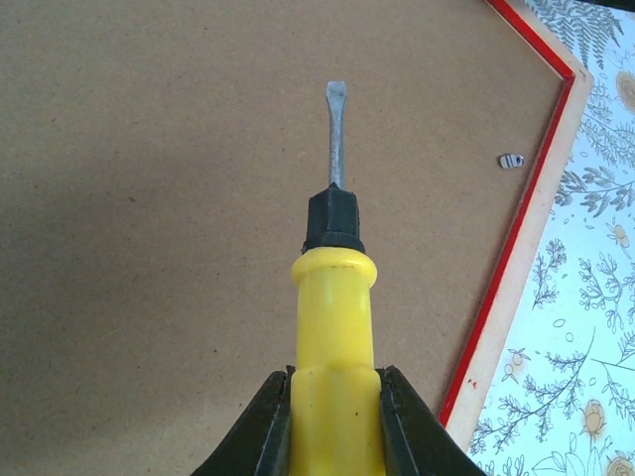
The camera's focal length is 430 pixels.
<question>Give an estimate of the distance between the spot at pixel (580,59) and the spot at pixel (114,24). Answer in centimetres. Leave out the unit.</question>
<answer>34.1</answer>
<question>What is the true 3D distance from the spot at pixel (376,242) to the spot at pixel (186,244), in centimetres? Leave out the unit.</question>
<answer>8.7</answer>
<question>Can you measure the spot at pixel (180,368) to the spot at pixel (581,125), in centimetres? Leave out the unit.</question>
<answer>32.3</answer>
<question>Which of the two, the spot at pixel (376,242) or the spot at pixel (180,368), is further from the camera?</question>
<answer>spot at pixel (376,242)</answer>
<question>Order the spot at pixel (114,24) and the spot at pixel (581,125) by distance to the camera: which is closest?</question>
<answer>spot at pixel (114,24)</answer>
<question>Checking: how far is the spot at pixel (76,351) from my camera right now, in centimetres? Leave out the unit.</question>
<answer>14.9</answer>
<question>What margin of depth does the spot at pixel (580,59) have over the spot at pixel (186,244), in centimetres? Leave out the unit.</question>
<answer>16.4</answer>
